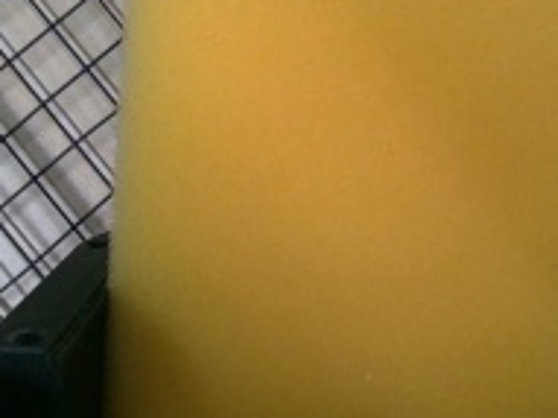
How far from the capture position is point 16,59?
155mm

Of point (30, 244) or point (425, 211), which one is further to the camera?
point (30, 244)

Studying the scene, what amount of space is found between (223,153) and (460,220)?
0.026m

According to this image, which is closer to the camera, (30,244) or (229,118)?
(229,118)

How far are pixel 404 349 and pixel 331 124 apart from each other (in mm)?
25

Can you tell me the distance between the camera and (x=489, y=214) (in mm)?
67

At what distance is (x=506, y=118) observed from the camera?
0.066 m

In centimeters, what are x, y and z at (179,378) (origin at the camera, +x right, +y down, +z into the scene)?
(-1.1, 1.9, 7.1)

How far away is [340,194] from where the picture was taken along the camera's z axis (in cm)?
6.7

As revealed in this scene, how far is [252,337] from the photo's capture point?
0.069 meters

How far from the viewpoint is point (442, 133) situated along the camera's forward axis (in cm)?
6.6

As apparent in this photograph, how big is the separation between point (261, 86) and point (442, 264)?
0.088 feet

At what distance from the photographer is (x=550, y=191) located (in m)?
0.066

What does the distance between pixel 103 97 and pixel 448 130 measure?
10.7 centimetres

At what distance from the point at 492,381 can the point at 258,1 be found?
0.048 metres

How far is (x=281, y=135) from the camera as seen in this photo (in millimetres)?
67

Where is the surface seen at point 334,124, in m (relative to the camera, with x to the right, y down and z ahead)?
(0.006, -0.009, 0.067)

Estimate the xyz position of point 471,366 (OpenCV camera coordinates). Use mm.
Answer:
(21, 17, 68)

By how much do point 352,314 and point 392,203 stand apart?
0.042 feet

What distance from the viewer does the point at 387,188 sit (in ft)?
0.219
